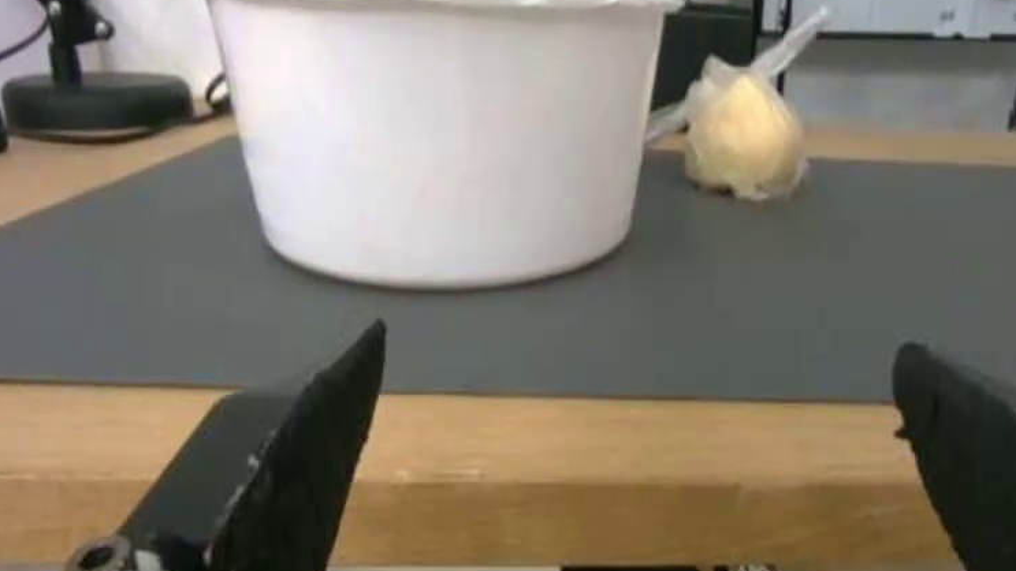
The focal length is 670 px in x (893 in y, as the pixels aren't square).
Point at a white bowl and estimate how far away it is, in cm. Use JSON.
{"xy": [438, 138], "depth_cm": 24.1}
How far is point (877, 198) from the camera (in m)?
0.445
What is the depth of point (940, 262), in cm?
33.7
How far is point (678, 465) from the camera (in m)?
0.185
